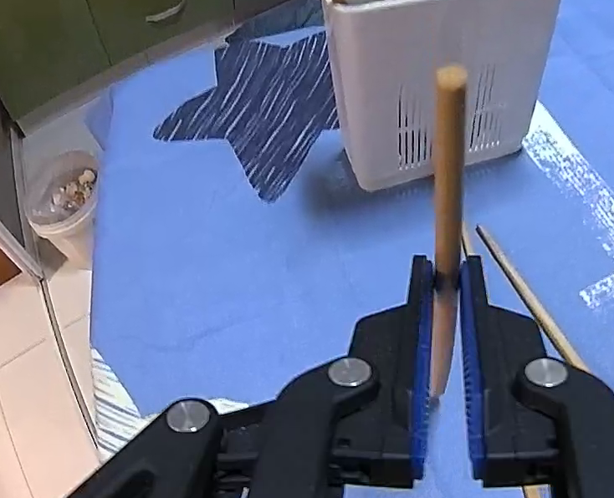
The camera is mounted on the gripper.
In this photo, does the point at (490, 222) lie less than 0.2 metres from the point the shot was taken from? (Y/N)
N
I'm wondering how far the point at (579, 136) is from the point at (490, 222). Report lengths in metres.
0.119 metres
Estimate the camera's range to the point at (590, 350). Report lengths in metres.
0.278 metres
Looking at this photo, is the point at (86, 401) farther from the camera than the point at (148, 419)? (Y/N)
Y
How far off is the point at (568, 263) from whoever took this picture (metres)?
0.311 metres
How far is the point at (590, 200) from me, looking through this camera (metres)?
0.333 metres
What is the Euclidean distance between the point at (86, 401) and the point at (590, 350) (metres)?
1.093 metres
